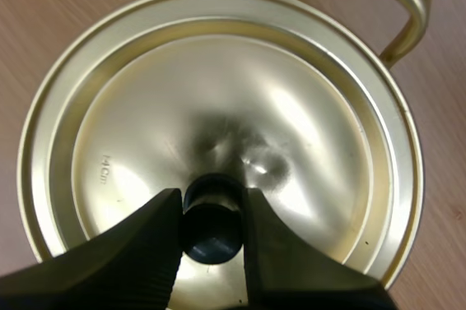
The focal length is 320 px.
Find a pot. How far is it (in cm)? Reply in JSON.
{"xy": [235, 81], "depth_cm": 13.2}
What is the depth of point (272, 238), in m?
0.080
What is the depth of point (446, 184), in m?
0.210
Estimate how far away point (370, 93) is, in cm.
13.0
